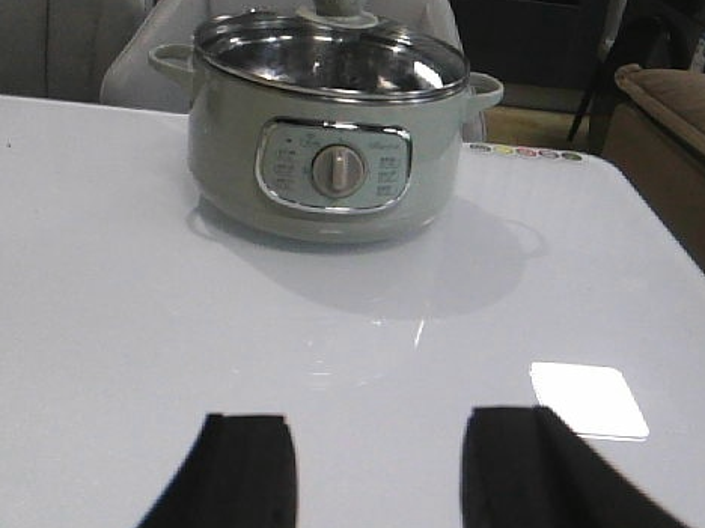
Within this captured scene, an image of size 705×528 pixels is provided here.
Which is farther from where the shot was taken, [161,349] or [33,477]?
[161,349]

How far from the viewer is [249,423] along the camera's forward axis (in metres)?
0.11

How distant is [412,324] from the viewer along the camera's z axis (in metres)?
0.55

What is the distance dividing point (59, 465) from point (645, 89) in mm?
1481

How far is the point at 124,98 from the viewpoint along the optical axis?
2.983 ft

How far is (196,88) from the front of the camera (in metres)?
0.60

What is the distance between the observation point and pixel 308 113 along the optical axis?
0.55 meters

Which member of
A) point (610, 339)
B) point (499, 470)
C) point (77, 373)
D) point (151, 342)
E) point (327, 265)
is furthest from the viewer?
point (327, 265)

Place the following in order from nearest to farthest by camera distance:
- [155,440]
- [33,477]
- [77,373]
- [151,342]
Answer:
1. [33,477]
2. [155,440]
3. [77,373]
4. [151,342]

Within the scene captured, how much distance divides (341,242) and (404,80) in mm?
141

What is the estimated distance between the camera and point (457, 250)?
655 mm

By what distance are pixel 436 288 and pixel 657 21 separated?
1.69 metres

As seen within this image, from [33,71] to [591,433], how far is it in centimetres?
138.5

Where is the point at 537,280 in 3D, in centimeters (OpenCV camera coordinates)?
(15.6, 1.4, 62.5)

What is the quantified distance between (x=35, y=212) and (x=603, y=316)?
0.47 meters

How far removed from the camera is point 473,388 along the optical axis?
1.602 ft

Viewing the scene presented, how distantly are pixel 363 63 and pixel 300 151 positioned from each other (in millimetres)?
106

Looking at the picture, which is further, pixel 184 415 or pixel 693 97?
pixel 693 97

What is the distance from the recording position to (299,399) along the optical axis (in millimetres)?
461

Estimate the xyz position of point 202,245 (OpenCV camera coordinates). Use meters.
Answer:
(-0.123, -0.015, 0.611)

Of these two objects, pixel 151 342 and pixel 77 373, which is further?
pixel 151 342

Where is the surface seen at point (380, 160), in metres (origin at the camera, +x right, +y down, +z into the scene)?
(0.021, -0.079, 0.565)

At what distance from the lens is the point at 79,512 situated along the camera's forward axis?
1.233ft
